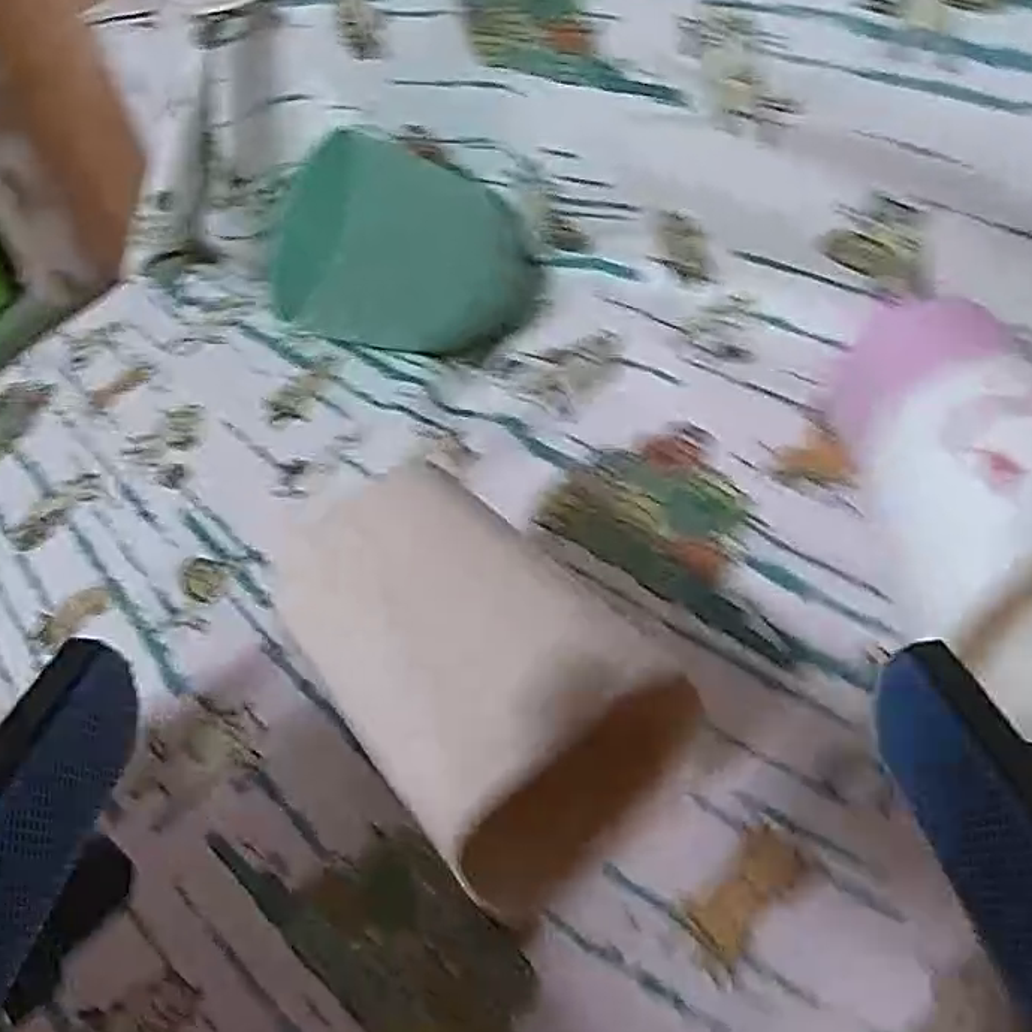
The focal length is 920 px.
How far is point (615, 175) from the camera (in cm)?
35.5
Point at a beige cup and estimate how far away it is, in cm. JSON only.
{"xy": [503, 694], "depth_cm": 18.4}
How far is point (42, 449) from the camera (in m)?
0.431
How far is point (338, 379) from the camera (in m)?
0.407
